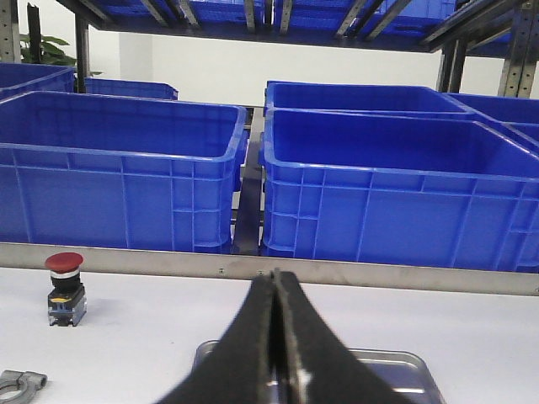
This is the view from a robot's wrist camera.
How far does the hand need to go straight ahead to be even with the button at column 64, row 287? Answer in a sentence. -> Measured along the approach axis, the fingertips are short of the button at column 64, row 287 by 29.3 centimetres.
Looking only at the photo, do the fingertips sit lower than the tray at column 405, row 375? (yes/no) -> No.
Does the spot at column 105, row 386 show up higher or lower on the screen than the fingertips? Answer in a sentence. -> The spot at column 105, row 386 is lower in the photo.
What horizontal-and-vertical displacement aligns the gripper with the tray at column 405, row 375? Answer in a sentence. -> The sideways and vertical offset from the gripper's axis to the tray at column 405, row 375 is 13.3 centimetres right and 24.7 centimetres down.
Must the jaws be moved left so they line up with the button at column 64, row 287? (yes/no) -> yes
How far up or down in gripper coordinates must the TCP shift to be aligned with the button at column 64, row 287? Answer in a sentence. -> In the gripper's own frame, the vertical correction needed to align with the button at column 64, row 287 is 18.7 centimetres down.
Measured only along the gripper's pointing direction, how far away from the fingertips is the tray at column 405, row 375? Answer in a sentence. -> The remaining forward travel before the fingers are even with the tray at column 405, row 375 is 23.0 centimetres.
